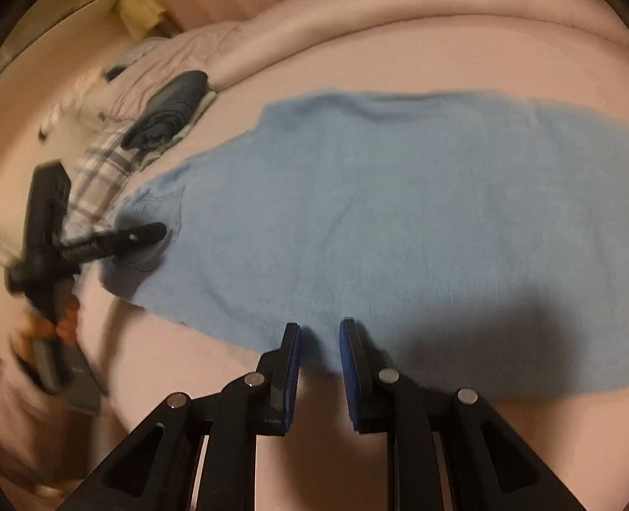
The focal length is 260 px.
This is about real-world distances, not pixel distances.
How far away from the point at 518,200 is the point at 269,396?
0.430 ft

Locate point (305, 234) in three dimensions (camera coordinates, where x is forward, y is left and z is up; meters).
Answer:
(0.137, 0.005, 0.011)

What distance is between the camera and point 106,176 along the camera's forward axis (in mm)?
456

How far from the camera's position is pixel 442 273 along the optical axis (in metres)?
0.099

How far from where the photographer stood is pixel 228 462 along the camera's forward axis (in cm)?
4.3

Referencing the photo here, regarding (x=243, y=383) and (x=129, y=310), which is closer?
(x=243, y=383)

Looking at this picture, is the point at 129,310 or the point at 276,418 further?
the point at 129,310

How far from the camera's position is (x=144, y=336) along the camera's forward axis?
0.169 m

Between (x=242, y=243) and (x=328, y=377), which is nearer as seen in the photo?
(x=328, y=377)

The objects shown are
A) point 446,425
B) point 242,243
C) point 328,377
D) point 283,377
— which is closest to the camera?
point 446,425

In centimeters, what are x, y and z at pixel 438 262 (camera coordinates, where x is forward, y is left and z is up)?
(10.2, -5.3, -0.3)

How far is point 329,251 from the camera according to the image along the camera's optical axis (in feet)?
0.415

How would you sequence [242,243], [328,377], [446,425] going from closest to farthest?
[446,425] < [328,377] < [242,243]

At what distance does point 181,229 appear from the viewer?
191 mm

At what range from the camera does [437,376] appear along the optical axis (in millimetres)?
90

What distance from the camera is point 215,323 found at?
0.139m

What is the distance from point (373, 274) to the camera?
0.112 m

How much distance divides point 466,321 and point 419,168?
3.19 inches

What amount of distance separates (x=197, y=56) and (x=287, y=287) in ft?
2.948

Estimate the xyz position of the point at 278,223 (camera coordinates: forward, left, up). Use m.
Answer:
(0.150, 0.021, 0.019)

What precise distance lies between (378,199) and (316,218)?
0.034m

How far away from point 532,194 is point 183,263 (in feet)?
0.720

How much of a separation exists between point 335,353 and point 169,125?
1.521 ft
